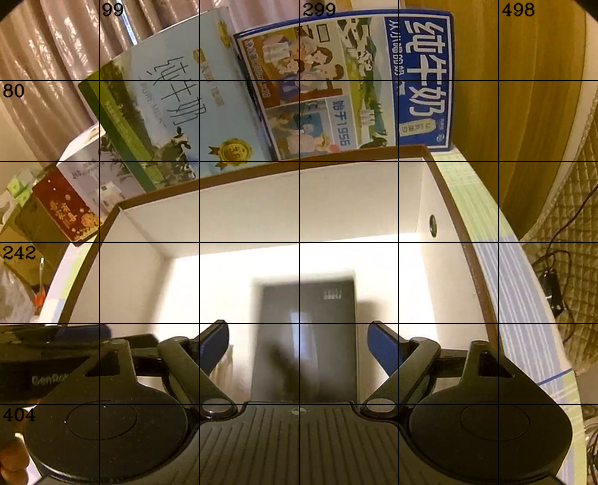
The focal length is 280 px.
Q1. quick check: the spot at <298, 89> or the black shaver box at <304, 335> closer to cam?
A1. The black shaver box at <304, 335>

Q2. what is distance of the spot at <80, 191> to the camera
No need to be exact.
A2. 37 cm

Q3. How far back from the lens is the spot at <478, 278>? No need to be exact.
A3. 14 cm

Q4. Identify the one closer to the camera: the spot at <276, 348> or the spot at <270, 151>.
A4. The spot at <276, 348>

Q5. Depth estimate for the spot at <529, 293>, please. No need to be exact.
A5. 22 cm

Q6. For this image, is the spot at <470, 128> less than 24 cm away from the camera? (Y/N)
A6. N

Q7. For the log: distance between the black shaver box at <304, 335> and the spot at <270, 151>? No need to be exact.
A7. 29 cm

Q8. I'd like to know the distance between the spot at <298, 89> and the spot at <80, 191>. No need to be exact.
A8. 40 cm

